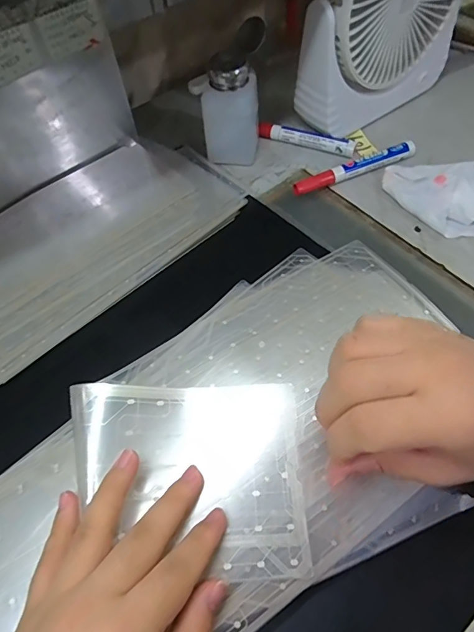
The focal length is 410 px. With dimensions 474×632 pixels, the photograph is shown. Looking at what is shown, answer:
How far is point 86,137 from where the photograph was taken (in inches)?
17.63

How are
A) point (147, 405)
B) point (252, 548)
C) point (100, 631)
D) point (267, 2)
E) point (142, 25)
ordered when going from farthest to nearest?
point (267, 2) → point (142, 25) → point (147, 405) → point (252, 548) → point (100, 631)

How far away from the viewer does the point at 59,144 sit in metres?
0.432

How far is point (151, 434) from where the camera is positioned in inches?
10.22

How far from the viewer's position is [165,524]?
0.219 meters

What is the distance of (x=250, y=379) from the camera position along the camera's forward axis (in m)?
0.282

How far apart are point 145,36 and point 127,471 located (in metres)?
0.553

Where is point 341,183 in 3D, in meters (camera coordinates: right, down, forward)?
(0.112, -0.142, 0.444)

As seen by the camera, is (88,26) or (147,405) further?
(88,26)

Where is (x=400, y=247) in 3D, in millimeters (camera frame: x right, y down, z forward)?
(156, -66, 393)

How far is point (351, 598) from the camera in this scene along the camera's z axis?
252 mm

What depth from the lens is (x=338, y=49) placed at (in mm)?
397

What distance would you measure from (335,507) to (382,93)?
43.4 cm

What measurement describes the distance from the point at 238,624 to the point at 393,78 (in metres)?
0.518

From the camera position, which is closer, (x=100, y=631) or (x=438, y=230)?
(x=100, y=631)

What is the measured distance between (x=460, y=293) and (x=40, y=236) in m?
0.395

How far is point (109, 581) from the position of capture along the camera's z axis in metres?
0.191

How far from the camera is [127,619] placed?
0.586ft

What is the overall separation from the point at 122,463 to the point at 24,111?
0.345 m

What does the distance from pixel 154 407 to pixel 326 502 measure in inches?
4.76

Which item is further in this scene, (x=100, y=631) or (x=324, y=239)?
(x=324, y=239)

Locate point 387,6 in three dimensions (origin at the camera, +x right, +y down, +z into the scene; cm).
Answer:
(14.4, -29.7, 39.5)

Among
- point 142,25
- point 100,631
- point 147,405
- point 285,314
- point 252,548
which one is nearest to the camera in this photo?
point 100,631
